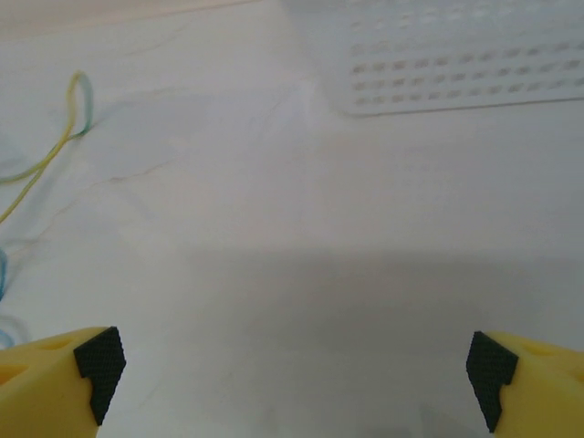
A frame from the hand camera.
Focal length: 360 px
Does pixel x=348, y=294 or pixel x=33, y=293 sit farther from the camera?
Pixel x=33, y=293 is more distant.
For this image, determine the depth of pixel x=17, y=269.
Its depth is about 22.0 centimetres.
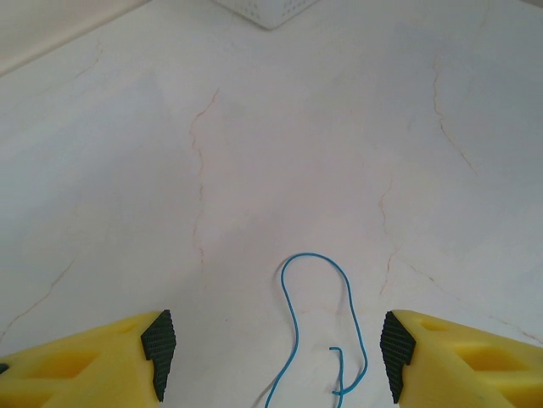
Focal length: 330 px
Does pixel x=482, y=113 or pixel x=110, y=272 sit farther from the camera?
Pixel x=482, y=113 is more distant.
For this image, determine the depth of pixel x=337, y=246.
Its depth is about 28.1 centimetres.
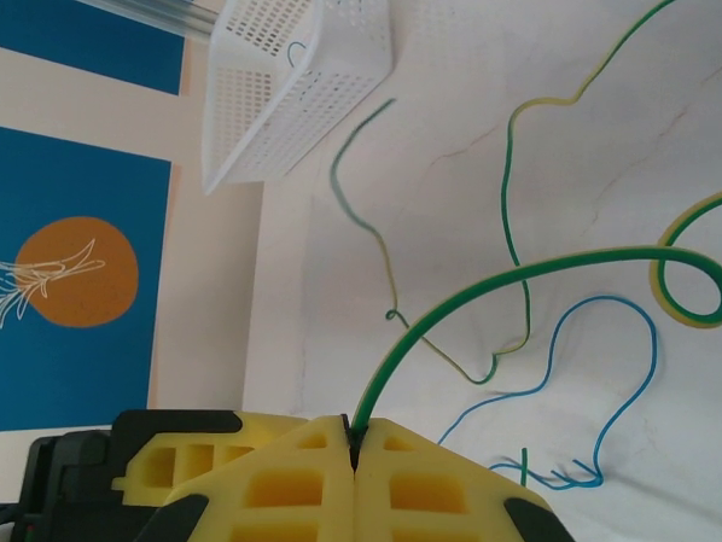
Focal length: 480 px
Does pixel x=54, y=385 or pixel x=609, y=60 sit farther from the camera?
Pixel x=54, y=385 is more distant.
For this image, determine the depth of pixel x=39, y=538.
Its depth is about 13.9 centimetres.
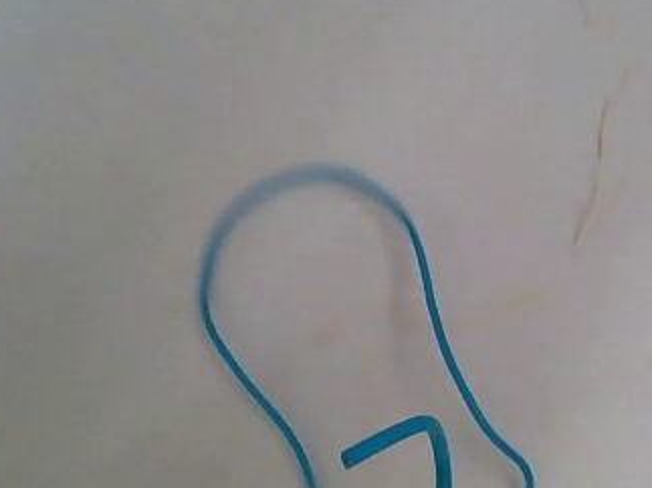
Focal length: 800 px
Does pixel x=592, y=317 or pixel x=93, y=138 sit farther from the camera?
Pixel x=93, y=138 is more distant.
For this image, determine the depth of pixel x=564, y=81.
Its depth is about 18.7 centimetres.
